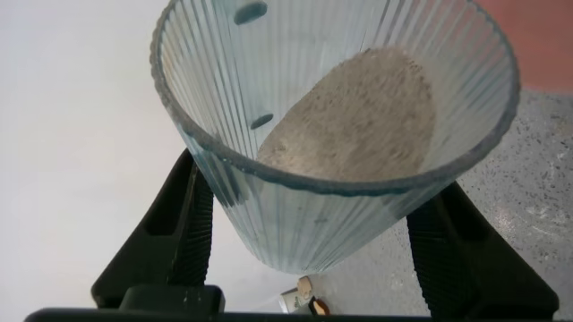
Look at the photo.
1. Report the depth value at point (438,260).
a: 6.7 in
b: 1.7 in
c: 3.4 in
c
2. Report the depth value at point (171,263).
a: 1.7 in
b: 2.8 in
b
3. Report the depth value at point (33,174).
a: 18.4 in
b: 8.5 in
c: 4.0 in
a
